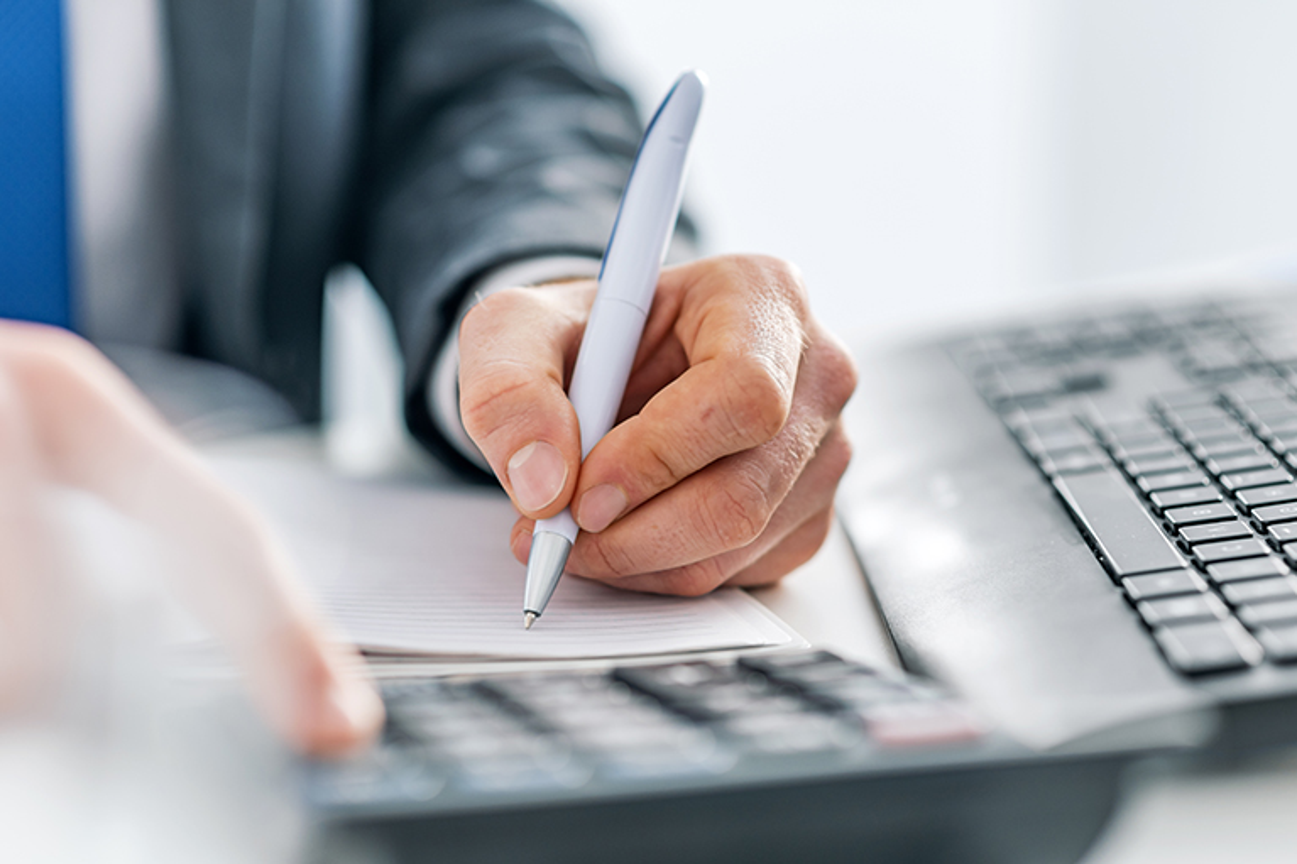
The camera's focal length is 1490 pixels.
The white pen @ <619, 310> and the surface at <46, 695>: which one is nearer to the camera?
surface at <46, 695>
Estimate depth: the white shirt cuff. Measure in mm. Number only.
480
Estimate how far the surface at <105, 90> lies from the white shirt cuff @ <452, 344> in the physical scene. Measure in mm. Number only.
171
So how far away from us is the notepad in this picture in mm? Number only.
371
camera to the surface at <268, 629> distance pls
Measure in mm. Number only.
267
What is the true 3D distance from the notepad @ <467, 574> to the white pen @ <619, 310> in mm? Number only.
76
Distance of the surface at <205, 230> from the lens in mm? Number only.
559
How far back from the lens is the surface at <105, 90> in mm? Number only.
535
